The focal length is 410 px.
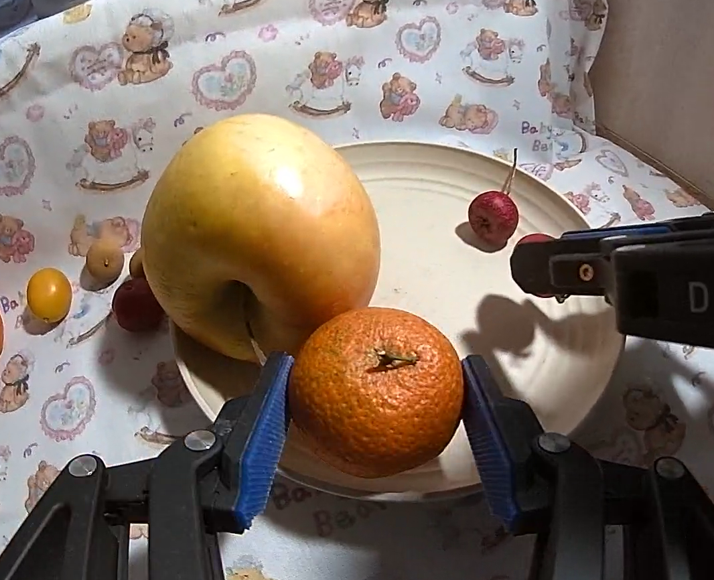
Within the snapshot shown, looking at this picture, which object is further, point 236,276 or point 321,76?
point 321,76

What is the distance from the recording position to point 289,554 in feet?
0.389

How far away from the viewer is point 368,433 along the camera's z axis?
95 mm

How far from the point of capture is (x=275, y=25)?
187mm

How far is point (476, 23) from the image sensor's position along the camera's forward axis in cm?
24.2

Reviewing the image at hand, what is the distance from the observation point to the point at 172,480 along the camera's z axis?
0.065m

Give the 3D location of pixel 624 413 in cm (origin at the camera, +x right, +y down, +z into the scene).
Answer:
(11.2, 5.5, 14.3)

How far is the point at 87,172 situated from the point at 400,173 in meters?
0.180

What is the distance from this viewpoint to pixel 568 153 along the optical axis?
30.8 cm

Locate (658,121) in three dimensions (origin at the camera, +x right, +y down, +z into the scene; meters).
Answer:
(0.261, -0.140, 0.263)

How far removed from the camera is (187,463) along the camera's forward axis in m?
0.070

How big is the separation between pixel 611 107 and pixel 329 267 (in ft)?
1.107

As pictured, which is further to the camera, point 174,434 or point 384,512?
point 174,434

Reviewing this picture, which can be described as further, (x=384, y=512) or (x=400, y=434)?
(x=384, y=512)

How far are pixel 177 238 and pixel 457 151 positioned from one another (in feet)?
0.556

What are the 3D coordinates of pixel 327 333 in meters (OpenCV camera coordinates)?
(-0.008, 0.012, 0.110)

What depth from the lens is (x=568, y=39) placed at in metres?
0.275

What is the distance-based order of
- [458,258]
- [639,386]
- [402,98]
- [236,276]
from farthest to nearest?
[402,98], [458,258], [639,386], [236,276]

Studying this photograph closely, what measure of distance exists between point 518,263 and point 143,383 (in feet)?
0.544

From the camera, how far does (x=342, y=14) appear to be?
19.9cm

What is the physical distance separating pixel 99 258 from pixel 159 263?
0.338ft

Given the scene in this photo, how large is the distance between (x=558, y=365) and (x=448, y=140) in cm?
19.0

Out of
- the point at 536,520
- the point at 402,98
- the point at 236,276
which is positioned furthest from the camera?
the point at 402,98
